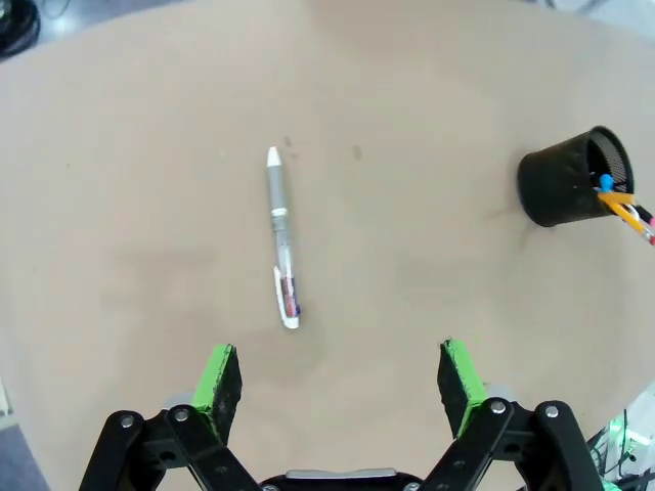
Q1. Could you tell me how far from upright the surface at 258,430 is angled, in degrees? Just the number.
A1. 90

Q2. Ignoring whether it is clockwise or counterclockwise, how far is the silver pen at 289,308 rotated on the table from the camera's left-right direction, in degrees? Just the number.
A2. 83

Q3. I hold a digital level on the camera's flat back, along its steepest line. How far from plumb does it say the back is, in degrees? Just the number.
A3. 78

